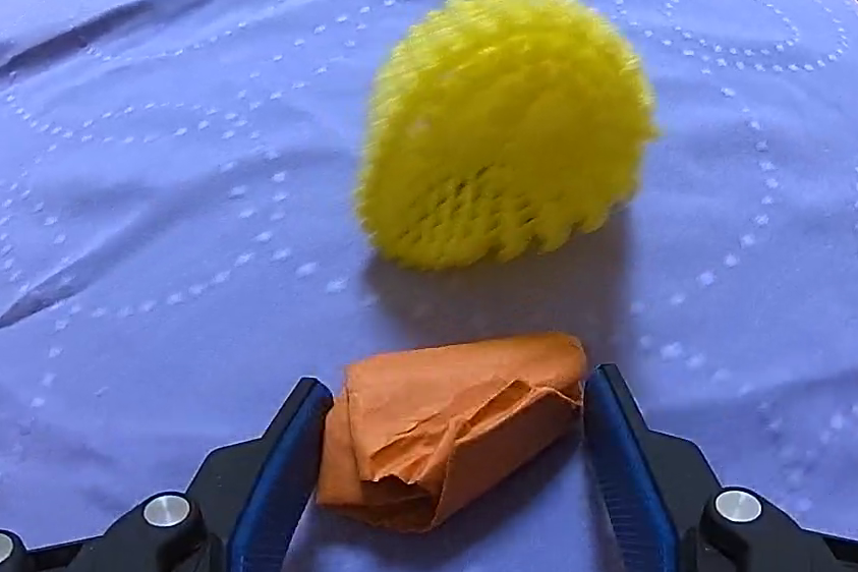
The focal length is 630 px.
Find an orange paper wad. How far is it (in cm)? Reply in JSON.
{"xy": [422, 430], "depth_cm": 10.3}
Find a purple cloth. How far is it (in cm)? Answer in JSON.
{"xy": [38, 241], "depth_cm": 16.0}
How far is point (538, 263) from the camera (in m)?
0.153
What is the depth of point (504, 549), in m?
0.110
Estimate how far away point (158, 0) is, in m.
0.237
